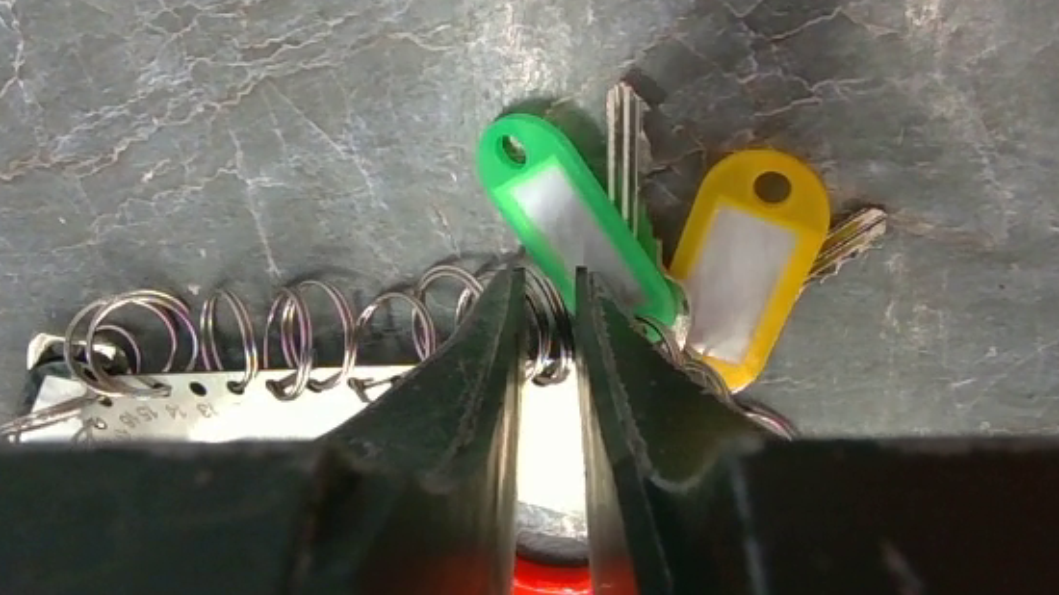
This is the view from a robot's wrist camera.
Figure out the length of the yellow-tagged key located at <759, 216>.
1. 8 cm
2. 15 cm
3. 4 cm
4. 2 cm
3. 4 cm
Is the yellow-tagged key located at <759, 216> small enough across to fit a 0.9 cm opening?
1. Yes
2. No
2. No
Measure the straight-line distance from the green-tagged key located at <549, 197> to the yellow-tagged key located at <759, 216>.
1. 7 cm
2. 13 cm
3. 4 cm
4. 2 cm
3. 4 cm
